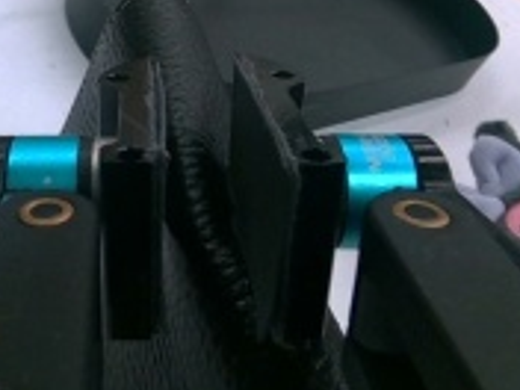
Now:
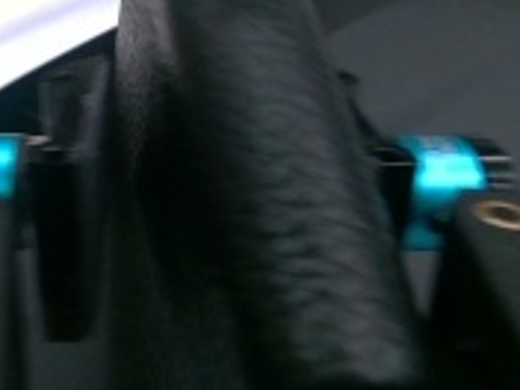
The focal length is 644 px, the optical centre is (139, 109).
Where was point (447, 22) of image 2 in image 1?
out of view
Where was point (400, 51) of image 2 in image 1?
out of view
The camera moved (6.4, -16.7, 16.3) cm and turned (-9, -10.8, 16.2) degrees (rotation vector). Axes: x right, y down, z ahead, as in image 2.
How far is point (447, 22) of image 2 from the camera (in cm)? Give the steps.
In image 1: out of view, so can't triangulate
Estimated depth ≈ 23.5 cm
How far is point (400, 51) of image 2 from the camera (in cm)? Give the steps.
In image 1: out of view, so can't triangulate
Estimated depth ≈ 22.5 cm
